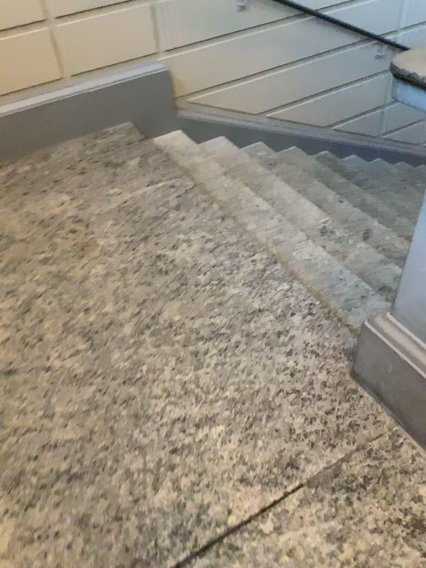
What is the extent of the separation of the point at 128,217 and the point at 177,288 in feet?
1.85

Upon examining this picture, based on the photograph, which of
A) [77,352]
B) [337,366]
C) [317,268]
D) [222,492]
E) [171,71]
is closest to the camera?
[222,492]

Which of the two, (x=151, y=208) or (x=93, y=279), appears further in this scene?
(x=151, y=208)

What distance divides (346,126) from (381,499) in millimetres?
3410

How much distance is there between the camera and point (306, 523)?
1232 mm

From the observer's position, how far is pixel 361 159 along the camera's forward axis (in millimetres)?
4242

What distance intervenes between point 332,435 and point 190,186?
4.84 ft

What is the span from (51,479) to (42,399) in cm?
28

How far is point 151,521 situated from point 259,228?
56.8 inches

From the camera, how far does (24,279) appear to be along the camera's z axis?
2008 millimetres

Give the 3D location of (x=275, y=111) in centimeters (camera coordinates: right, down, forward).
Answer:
(48, -126, 356)

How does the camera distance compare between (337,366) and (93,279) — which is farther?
(93,279)

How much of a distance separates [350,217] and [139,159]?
1.31 meters

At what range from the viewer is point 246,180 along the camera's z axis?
2855 mm

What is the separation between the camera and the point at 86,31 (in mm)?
2615

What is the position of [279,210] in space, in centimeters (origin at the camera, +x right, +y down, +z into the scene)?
(37, -37, 261)

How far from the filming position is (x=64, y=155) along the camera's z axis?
2750 mm

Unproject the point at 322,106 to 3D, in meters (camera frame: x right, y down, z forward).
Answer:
(0.87, -1.37, 3.77)

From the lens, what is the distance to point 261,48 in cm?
321

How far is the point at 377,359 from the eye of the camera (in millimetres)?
1365

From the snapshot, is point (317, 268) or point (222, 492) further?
point (317, 268)

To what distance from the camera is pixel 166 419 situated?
1479 millimetres

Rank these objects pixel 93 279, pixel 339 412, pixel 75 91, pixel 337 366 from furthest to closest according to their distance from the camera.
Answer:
pixel 75 91 → pixel 93 279 → pixel 337 366 → pixel 339 412
